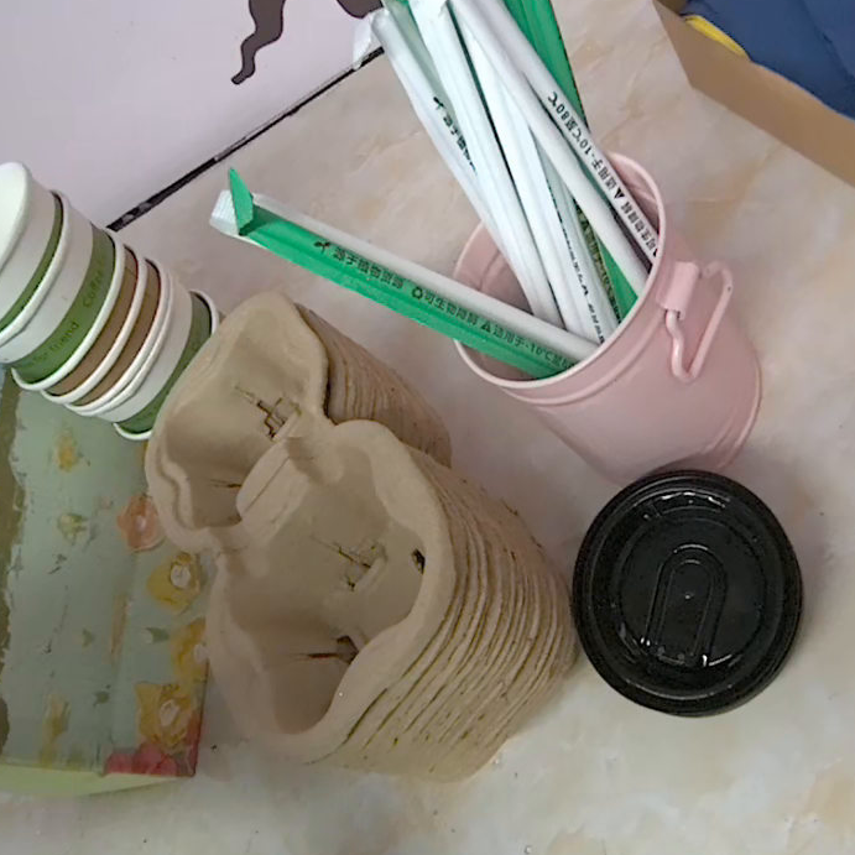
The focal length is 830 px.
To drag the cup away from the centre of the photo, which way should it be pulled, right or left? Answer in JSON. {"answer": "right"}
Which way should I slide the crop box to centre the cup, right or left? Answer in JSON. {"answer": "right"}
